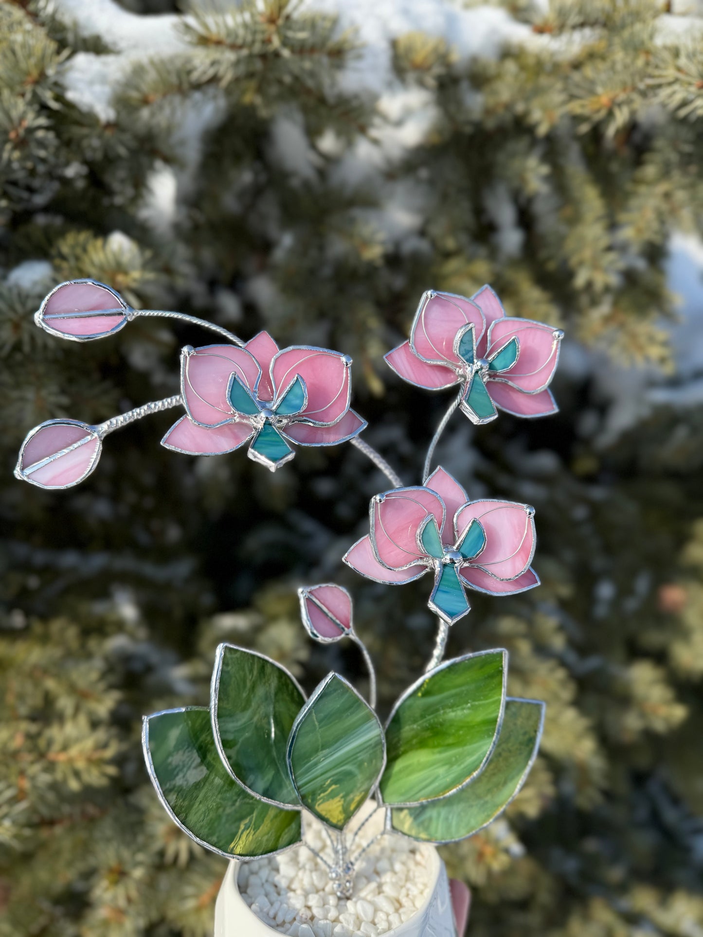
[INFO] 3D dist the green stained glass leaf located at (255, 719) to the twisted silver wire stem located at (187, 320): 8.1 inches
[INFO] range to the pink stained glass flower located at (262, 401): 17.8 inches
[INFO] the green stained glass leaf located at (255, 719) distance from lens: 18.3 inches
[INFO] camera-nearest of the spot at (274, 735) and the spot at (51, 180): The spot at (274, 735)
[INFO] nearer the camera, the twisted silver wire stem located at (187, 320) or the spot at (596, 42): The twisted silver wire stem located at (187, 320)
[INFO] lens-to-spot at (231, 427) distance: 17.6 inches
